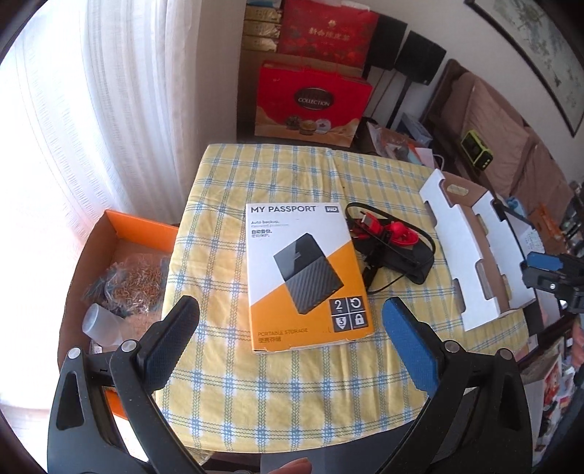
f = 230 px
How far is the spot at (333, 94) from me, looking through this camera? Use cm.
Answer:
About 54.9 cm.
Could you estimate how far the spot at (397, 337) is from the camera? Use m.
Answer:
About 0.087 m.
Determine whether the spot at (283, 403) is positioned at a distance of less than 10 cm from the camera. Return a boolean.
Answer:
False
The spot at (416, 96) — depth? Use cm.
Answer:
About 87.4 cm.
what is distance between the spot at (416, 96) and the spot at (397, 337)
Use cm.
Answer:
About 125.8 cm.
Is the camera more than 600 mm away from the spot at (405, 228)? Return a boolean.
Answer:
False
